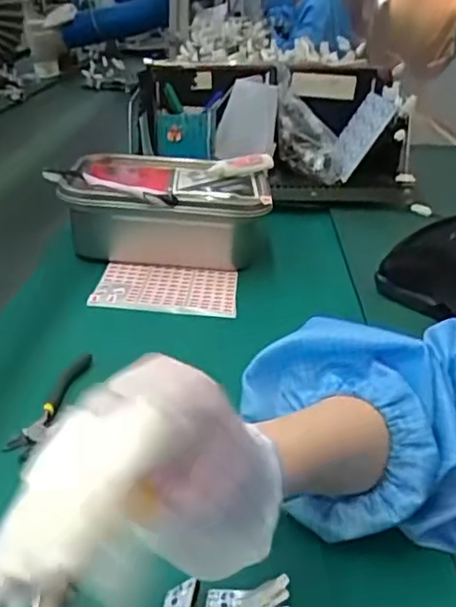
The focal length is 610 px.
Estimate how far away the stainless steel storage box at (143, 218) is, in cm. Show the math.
Edges: (45, 179), (272, 196)
Real size: about 27.5 cm
Size in pixels = sqrt((272 - 45)^2 + (196 - 179)^2) = 228 px
Distance = focal length * real size / size in pixels = 610 * 27.5 / 228 = 73.6 cm
